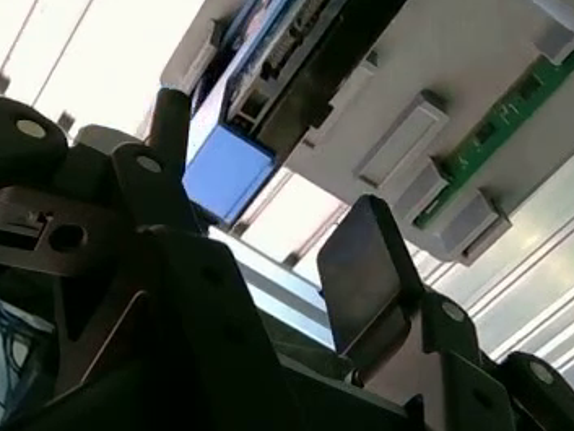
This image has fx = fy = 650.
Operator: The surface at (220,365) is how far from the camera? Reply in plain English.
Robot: The surface at (220,365) sits 0.075m from the camera.
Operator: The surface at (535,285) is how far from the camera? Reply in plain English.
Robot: The surface at (535,285) sits 0.419m from the camera.
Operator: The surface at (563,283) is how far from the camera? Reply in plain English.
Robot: The surface at (563,283) sits 0.418m from the camera.
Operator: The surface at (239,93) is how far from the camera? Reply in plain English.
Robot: The surface at (239,93) sits 0.190m from the camera.
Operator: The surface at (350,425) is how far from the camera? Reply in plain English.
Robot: The surface at (350,425) sits 0.087m from the camera.
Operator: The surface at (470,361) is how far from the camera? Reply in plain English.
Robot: The surface at (470,361) sits 0.112m from the camera.
